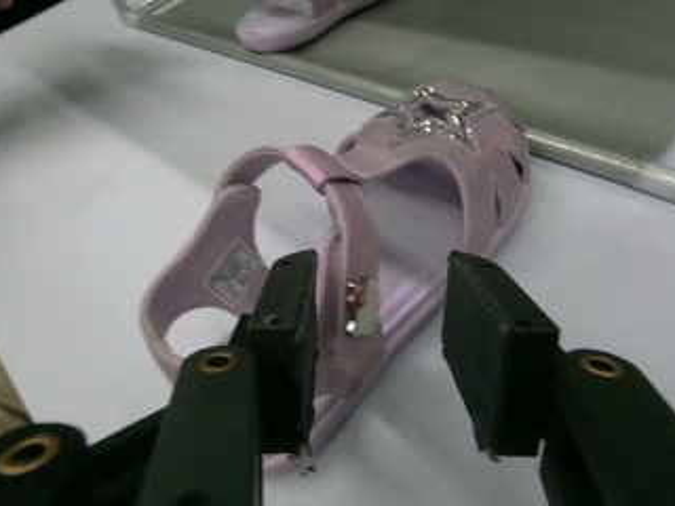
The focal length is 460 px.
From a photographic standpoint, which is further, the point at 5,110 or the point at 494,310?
the point at 5,110

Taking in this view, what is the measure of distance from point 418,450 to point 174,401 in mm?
102

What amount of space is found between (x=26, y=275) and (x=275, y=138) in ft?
0.494

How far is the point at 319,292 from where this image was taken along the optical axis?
11.3cm

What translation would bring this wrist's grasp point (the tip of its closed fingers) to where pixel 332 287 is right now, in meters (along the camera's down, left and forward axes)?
(0.002, 0.010, 0.003)

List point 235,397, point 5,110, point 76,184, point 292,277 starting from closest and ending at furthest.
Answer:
point 235,397, point 292,277, point 76,184, point 5,110

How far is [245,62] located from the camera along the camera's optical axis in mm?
327

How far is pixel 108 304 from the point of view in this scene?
0.691 ft

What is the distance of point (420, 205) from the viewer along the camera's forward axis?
20.4 cm

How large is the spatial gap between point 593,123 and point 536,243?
7.4 centimetres

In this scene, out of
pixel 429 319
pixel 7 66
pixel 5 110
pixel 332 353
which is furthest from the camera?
pixel 7 66

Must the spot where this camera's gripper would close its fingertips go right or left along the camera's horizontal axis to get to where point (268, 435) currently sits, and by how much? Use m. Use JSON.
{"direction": "left", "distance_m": 0.020}

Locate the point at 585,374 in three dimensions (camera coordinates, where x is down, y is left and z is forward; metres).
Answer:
(0.017, -0.036, 0.066)

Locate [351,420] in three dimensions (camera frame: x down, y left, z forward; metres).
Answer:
(0.056, -0.005, 0.153)

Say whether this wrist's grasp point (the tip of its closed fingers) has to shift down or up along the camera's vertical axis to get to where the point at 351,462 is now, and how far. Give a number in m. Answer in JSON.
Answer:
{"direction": "down", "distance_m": 0.060}

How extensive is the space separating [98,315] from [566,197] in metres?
0.210

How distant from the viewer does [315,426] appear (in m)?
0.149

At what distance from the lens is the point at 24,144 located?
333 millimetres

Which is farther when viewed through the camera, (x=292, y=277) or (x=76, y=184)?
(x=76, y=184)

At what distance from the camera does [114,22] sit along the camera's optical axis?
0.447 meters

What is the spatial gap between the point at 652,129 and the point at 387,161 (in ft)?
0.418

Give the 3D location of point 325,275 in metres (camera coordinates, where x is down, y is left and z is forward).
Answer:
(0.005, 0.003, 0.111)

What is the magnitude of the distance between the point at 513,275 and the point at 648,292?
0.143ft

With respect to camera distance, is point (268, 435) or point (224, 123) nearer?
point (268, 435)

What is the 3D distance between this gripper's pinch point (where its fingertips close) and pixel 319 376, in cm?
3.1

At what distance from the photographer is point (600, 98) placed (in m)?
0.217

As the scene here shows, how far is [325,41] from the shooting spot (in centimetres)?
31.6
